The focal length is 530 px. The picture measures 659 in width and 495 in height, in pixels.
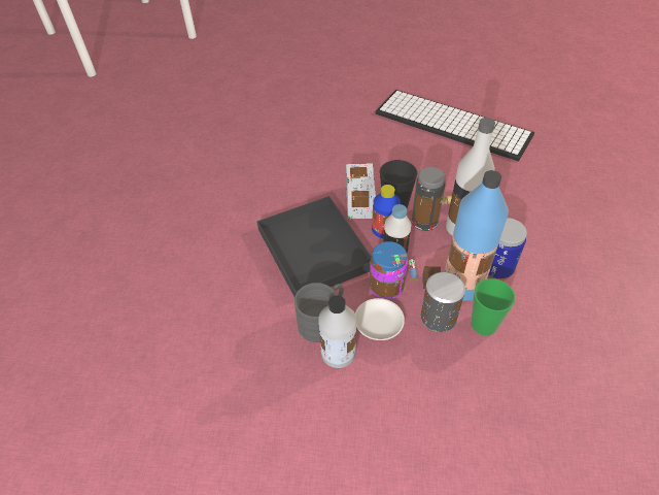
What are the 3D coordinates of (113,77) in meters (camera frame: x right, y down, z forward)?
(-0.711, -0.558, 1.733)

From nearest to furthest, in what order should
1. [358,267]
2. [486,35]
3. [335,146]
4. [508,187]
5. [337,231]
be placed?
1. [358,267]
2. [337,231]
3. [508,187]
4. [335,146]
5. [486,35]

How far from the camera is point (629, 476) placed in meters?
0.878

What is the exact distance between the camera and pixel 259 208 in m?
1.315

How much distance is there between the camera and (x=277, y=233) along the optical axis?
125.5cm

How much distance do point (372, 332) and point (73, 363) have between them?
1.961 feet

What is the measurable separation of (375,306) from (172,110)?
932 millimetres

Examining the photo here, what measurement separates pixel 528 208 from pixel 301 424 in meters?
0.761

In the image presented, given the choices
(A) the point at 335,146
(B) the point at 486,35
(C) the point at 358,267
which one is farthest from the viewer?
(B) the point at 486,35

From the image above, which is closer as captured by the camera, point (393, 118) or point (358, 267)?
point (358, 267)

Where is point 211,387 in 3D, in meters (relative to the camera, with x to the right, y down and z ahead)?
(-0.225, 0.266, 1.003)

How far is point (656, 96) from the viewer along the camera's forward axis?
158.7 centimetres

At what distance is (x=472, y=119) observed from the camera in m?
1.508

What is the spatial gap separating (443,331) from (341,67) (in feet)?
3.403

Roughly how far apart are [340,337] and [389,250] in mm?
229

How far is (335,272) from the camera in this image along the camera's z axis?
1.173 m

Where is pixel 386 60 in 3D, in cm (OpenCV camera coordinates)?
(19.1, -62.6, 176.2)

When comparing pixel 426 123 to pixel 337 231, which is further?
pixel 426 123

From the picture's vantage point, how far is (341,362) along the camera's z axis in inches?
39.63

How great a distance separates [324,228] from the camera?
1.262 meters

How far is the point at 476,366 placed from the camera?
1017 millimetres

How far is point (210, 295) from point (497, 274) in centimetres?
62.4
